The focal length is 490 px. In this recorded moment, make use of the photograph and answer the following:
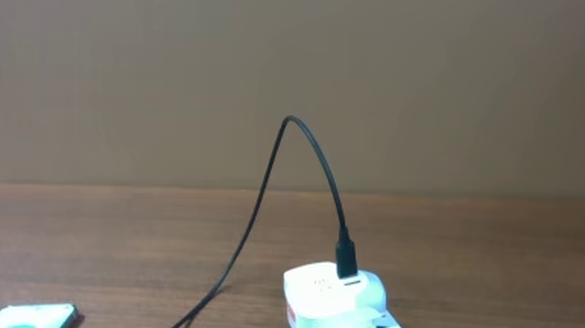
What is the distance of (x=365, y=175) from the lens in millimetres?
636

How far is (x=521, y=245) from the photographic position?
19.43 inches

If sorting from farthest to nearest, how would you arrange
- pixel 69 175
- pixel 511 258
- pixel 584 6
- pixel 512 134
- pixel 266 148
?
1. pixel 69 175
2. pixel 266 148
3. pixel 512 134
4. pixel 584 6
5. pixel 511 258

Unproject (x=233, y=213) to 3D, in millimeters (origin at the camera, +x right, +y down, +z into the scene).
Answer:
(-70, 61, 602)

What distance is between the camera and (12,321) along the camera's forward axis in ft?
1.343

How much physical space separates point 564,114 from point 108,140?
1.903 feet

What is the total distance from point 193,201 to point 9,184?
0.954 ft

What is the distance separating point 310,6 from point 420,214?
0.270m

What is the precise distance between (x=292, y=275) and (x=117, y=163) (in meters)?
0.385

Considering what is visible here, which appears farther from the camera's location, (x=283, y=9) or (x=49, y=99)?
(x=49, y=99)

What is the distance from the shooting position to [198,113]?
648 mm

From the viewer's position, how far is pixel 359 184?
2.107 feet

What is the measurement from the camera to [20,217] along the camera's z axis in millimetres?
621

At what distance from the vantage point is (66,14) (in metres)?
0.634

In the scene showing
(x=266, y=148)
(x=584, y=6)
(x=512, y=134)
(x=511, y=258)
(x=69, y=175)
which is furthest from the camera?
(x=69, y=175)

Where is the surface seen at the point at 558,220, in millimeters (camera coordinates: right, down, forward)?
(302, 64, 536)

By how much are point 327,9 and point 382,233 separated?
0.260 m

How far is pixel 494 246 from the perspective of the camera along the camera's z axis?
493mm

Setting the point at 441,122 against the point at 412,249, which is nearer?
the point at 412,249

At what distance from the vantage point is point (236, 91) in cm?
62.8

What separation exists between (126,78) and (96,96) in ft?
0.173

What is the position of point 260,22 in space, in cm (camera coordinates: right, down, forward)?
(-3.5, -16.4, 59.3)

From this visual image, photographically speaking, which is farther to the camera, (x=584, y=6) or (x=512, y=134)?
(x=512, y=134)
